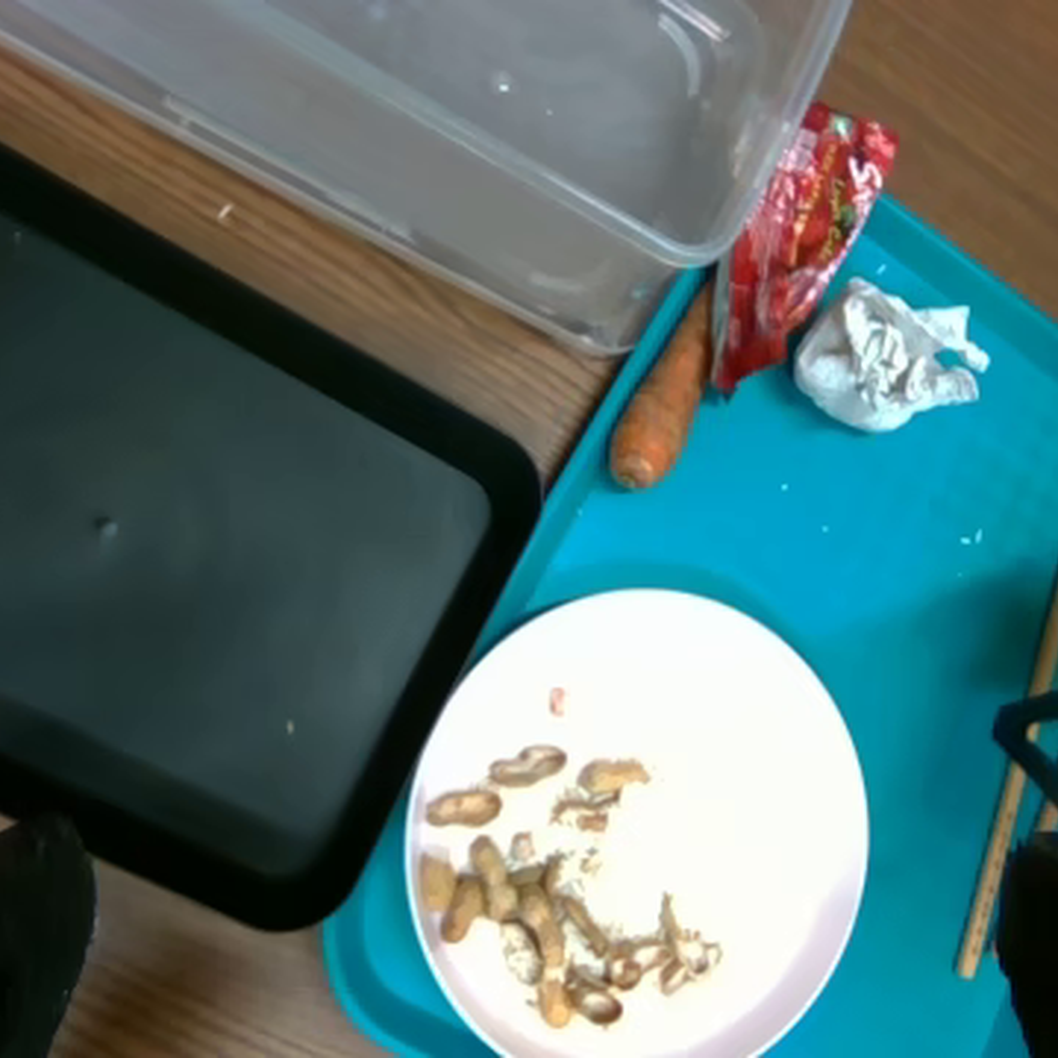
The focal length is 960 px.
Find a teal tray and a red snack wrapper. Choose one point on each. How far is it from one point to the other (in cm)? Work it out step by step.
Teal tray: at (877, 542), depth ≈ 42.7 cm
Red snack wrapper: at (792, 248), depth ≈ 40.5 cm
Difference across the image ≈ 13.3 cm
Depth difference = 42.7 - 40.5 = 2.2 cm
Straight-line distance = sqrt(difference across the image^2 + depth difference^2) = sqrt(13.3^2 + 2.2^2) = 13.5 cm
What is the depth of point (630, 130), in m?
0.420
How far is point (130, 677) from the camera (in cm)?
33.6
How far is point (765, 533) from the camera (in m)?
0.412
